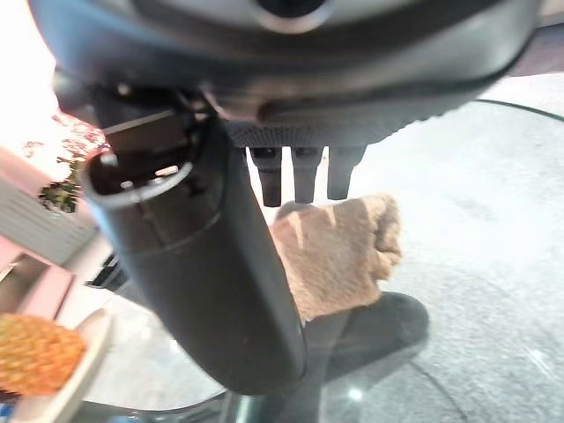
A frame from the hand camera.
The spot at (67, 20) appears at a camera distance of 41 mm.
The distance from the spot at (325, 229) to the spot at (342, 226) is 11 mm.
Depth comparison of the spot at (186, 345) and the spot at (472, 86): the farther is the spot at (186, 345).
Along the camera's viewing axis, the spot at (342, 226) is 169 mm out.
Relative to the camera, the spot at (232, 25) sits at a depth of 44 mm.
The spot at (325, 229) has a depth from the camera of 168 mm.
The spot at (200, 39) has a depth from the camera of 45 mm.
